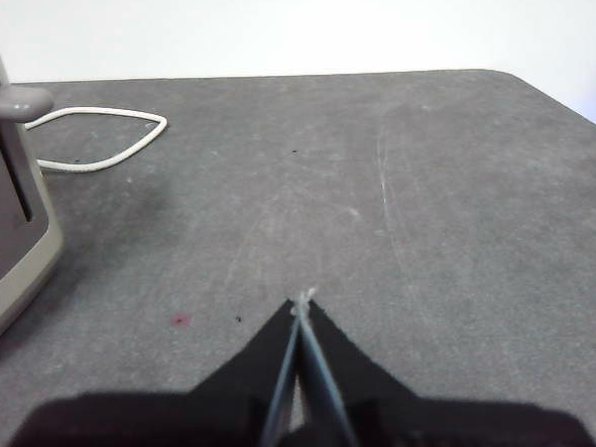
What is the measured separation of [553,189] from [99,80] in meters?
0.642

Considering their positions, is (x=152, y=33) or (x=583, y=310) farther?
(x=152, y=33)

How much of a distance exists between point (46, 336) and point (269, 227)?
172 mm

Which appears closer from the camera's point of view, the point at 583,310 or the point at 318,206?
the point at 583,310

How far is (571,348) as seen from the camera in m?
0.268

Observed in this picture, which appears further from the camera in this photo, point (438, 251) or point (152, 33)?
point (152, 33)

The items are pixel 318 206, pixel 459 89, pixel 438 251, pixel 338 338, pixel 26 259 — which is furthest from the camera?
pixel 459 89

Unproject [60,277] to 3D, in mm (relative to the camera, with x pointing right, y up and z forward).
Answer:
(-166, -38, 324)

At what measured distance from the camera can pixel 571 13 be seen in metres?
0.698

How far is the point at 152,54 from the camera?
69.9 cm

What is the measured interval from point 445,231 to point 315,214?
0.108 m

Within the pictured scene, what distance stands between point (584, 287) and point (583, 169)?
0.649ft

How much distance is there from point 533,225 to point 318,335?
330 millimetres

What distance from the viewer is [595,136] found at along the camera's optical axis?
20.65 inches

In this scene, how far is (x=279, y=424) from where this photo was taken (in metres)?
0.093

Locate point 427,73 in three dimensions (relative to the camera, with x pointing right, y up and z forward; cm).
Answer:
(21.2, 24.7, 74.3)

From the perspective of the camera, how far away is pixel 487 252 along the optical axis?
0.344 m

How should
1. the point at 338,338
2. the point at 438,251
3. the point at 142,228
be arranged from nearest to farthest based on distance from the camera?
the point at 338,338 < the point at 438,251 < the point at 142,228

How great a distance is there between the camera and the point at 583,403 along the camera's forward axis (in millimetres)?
238

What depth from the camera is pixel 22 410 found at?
0.238m

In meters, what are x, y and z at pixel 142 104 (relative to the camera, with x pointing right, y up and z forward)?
(-0.209, 0.161, 0.619)

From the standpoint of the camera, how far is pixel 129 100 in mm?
631

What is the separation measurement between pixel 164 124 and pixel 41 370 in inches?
13.96
